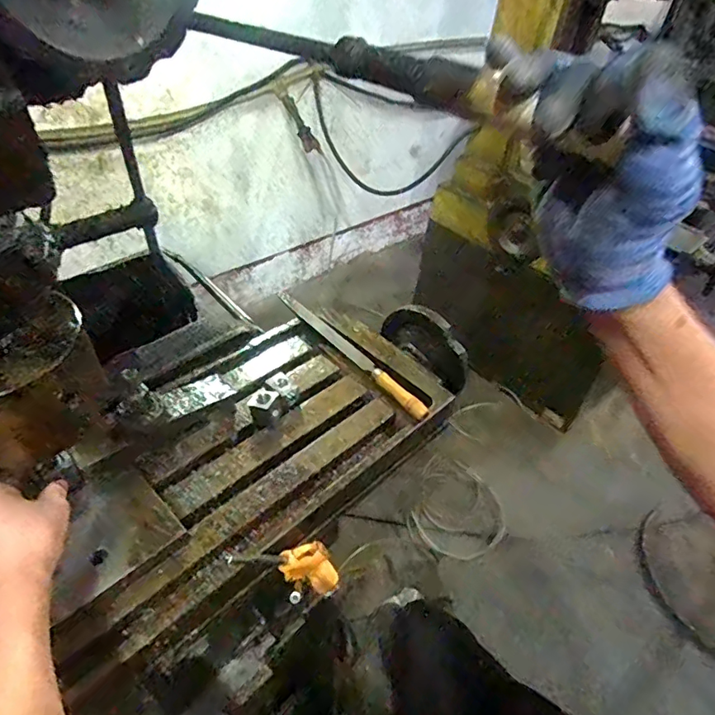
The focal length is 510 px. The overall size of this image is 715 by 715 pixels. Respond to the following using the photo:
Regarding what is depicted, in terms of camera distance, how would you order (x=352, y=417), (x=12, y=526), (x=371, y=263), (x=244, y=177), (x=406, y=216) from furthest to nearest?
(x=406, y=216) > (x=371, y=263) > (x=244, y=177) > (x=352, y=417) > (x=12, y=526)

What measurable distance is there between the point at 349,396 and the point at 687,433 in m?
0.36

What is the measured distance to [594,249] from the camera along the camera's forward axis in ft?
0.83

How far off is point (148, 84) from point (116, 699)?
1.49m

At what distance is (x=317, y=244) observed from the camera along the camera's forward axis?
86.85 inches

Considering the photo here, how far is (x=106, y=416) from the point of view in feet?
1.61

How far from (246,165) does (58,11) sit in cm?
165.9

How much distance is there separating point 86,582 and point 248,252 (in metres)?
1.69

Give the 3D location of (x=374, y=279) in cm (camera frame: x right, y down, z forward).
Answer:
(7.5, -34.6, 225.2)

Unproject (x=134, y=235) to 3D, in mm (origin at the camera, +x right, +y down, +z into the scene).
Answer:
(-698, -382, 1593)

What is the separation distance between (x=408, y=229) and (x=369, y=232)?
10.74 inches

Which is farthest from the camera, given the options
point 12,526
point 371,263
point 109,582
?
point 371,263

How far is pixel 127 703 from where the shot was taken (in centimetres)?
48.4

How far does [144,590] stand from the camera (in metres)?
0.42

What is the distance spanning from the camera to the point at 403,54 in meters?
1.98

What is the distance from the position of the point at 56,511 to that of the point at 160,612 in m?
0.12

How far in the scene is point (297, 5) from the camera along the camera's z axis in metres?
1.90

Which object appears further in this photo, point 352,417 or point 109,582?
point 352,417

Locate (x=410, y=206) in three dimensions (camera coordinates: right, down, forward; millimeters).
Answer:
(262, -741, 2497)

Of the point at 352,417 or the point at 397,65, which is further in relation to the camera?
the point at 397,65

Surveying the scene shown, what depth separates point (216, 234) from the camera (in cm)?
183.7

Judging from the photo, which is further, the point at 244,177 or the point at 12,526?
the point at 244,177

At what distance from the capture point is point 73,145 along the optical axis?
4.481 ft
